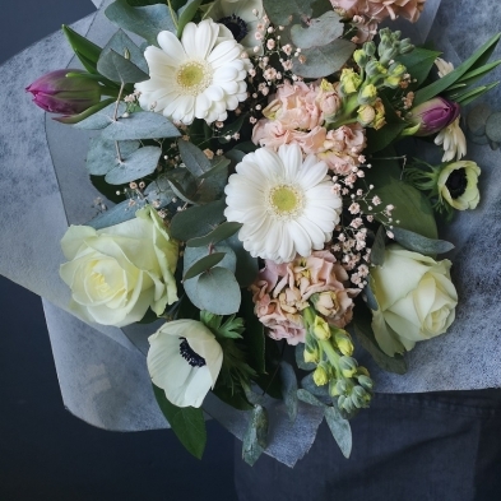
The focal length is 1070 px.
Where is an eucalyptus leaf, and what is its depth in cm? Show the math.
Location: (140, 128)
Opposite edges: (102, 130), (175, 126)
Size in the image = √((175 − 102)² + (130 − 126)²) = 73 px
Real size ≈ 5.5 cm
Distance from the camera = focal length × real size / size in the image = 1070 × 5.5 / 73 = 80.6 cm
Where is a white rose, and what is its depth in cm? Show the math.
Location: (120, 269)
Opposite edges: (69, 286), (177, 250)
Size in the image = √((177 − 69)² + (286 − 250)²) = 114 px
Real size ≈ 8.9 cm
Distance from the camera = focal length × real size / size in the image = 1070 × 8.9 / 114 = 83.5 cm
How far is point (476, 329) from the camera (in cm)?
90.4
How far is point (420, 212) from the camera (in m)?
0.867
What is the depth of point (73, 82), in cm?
82.7
